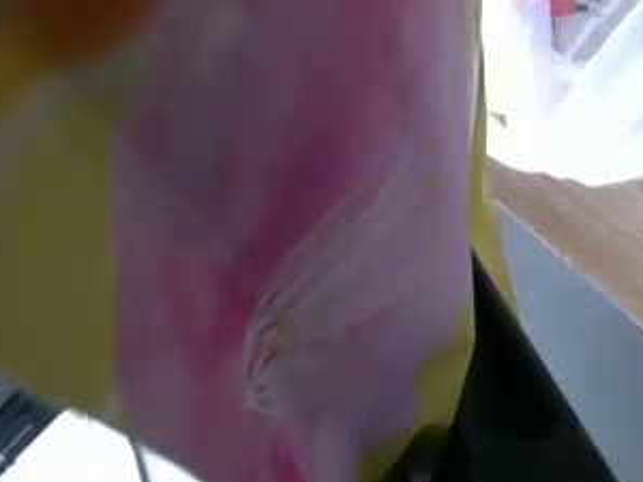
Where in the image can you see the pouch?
(247, 202)

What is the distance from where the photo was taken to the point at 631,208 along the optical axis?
0.457 metres

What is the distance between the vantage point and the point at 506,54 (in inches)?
20.28

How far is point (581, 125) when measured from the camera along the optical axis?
1.327 feet

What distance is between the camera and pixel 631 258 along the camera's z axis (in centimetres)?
44.5

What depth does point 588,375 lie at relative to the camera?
446 millimetres

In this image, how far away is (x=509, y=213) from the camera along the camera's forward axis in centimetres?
52.7
